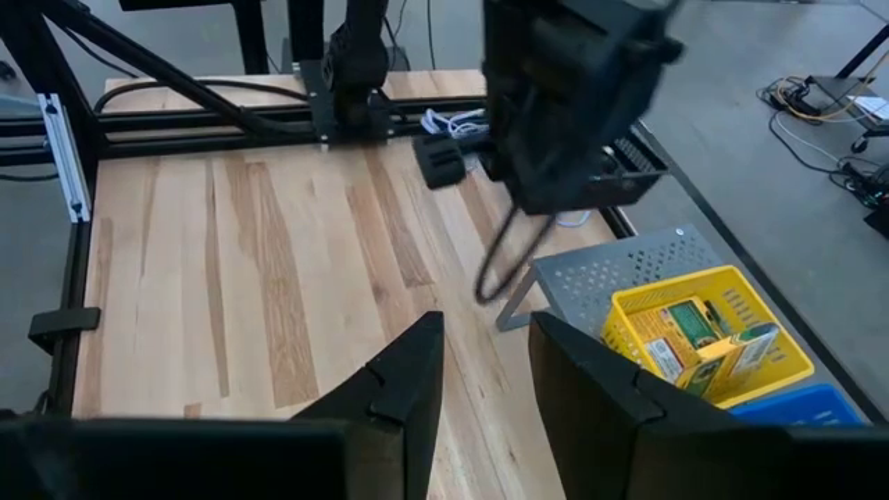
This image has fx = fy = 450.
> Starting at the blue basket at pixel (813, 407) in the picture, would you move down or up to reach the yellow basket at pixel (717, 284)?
Up
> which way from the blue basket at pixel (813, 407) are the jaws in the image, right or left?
Left
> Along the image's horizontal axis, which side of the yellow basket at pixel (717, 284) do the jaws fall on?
Left
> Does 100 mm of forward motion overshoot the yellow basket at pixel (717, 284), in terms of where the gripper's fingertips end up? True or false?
False
